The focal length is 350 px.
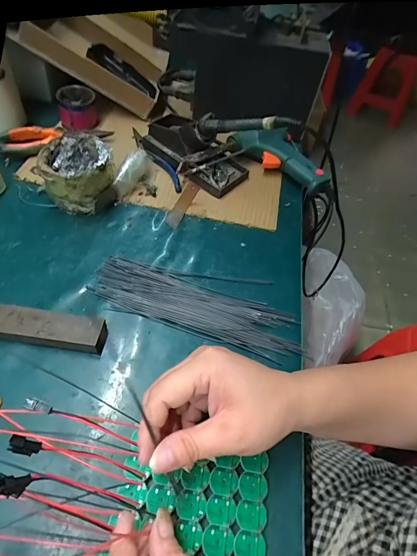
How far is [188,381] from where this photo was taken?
22.9 cm

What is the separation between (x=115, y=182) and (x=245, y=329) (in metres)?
0.26

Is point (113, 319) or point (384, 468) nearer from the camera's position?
point (113, 319)

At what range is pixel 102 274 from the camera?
39.1 cm

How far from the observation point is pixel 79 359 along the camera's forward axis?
32.5 cm

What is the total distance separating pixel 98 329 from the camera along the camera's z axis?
1.093 feet

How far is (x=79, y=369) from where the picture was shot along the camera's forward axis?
0.32 m

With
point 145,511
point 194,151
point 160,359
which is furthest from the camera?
point 194,151

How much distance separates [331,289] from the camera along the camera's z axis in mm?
733

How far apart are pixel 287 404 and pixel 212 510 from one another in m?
0.10

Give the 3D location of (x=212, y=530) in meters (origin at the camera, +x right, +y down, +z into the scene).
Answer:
(0.003, 0.177, 0.244)

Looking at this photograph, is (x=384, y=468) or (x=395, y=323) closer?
(x=384, y=468)

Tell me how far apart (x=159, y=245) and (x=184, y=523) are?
282 mm

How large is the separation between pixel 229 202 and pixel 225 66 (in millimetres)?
379

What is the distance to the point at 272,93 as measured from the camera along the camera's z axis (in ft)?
2.27

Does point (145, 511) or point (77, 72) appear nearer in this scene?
point (145, 511)

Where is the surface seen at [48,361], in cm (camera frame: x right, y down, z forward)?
(-14.6, 7.7, 31.8)

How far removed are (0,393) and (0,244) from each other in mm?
192

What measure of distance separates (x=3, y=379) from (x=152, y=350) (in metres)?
0.13

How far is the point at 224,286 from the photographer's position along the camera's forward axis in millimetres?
389

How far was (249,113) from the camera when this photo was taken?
799 millimetres

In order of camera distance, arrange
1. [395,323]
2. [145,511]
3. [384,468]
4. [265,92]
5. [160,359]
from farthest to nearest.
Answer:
[395,323] → [265,92] → [384,468] → [160,359] → [145,511]

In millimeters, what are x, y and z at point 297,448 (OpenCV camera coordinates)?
(73, 141, 287)
